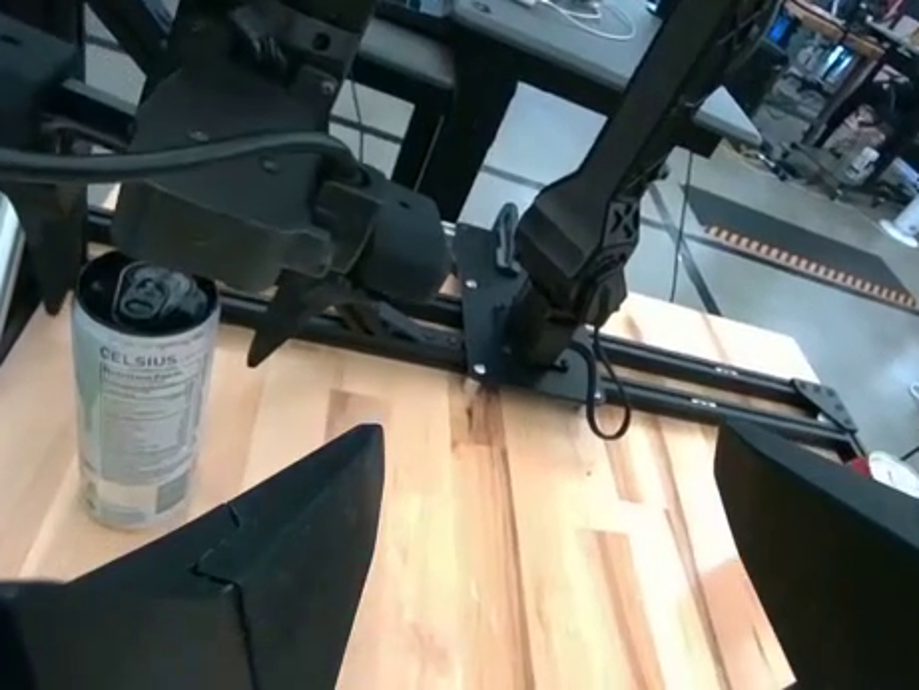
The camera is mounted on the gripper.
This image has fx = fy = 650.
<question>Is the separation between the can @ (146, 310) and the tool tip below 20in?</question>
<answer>Yes.</answer>
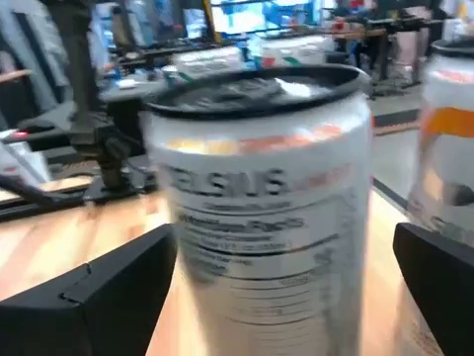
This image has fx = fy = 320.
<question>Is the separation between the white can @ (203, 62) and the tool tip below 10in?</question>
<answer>Yes.</answer>
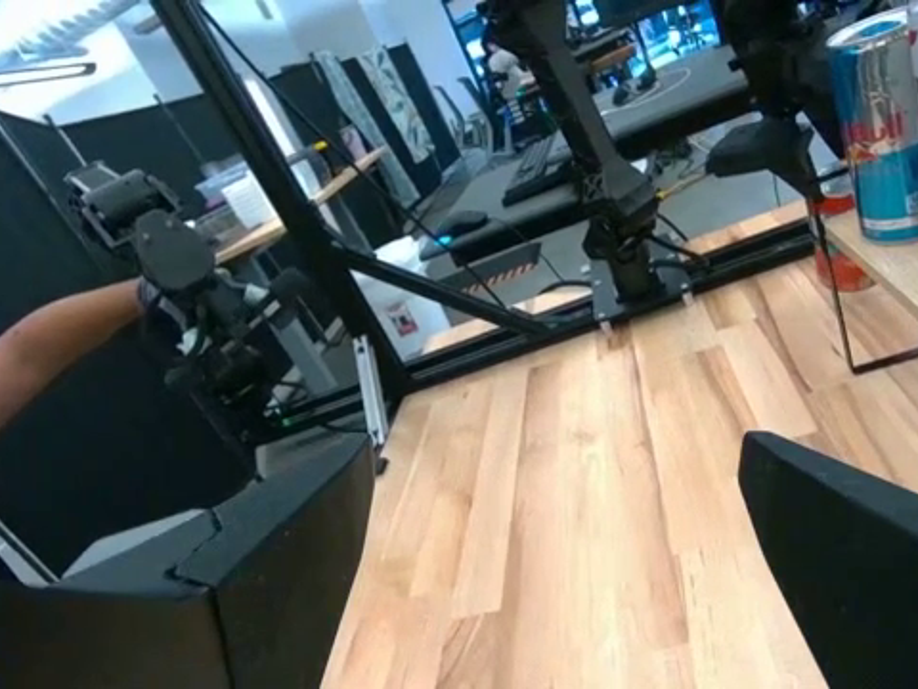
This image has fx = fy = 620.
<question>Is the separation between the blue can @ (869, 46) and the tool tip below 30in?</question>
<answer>Yes.</answer>
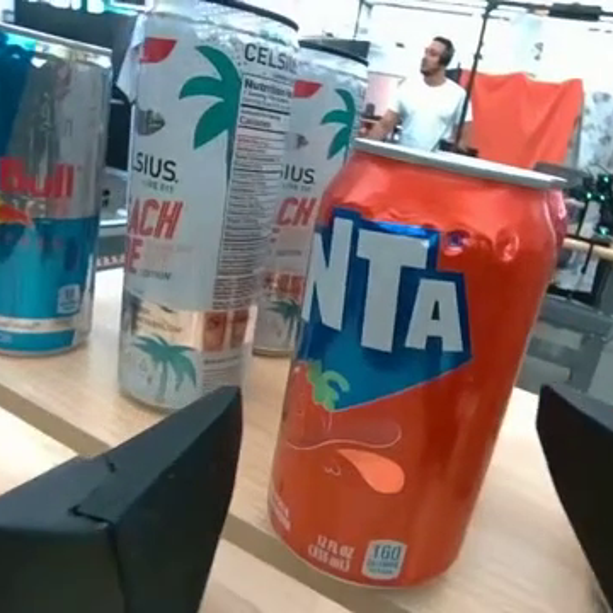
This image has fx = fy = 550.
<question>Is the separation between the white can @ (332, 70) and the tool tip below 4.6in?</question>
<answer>No.</answer>
